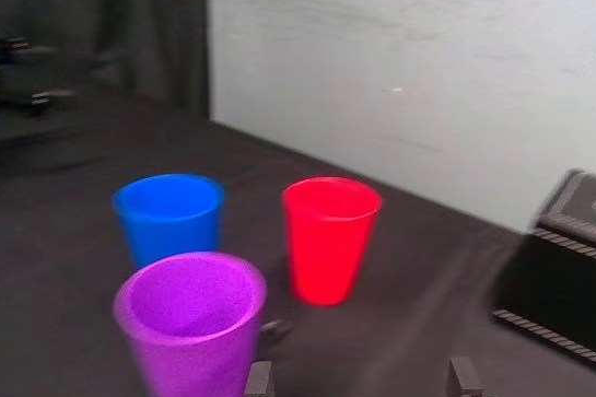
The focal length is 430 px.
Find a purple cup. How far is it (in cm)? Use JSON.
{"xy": [187, 311], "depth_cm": 23.7}
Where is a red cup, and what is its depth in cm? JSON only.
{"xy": [342, 202], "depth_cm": 33.5}
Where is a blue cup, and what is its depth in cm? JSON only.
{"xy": [184, 224], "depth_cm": 26.2}
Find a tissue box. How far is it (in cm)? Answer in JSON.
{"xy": [587, 287], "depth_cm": 28.1}
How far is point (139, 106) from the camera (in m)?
0.671
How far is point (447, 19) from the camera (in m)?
0.683
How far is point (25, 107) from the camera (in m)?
0.389
